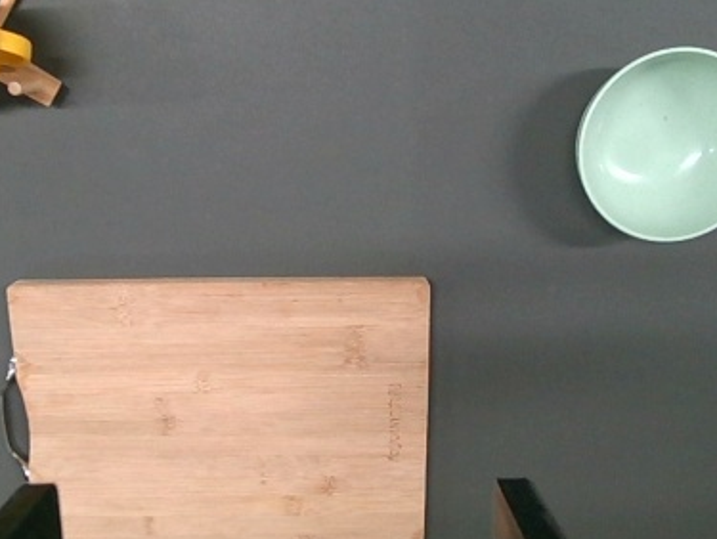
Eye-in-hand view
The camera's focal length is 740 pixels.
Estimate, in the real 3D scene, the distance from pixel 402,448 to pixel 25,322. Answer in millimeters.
around 320 mm
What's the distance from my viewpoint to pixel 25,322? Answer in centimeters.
around 57.8 cm
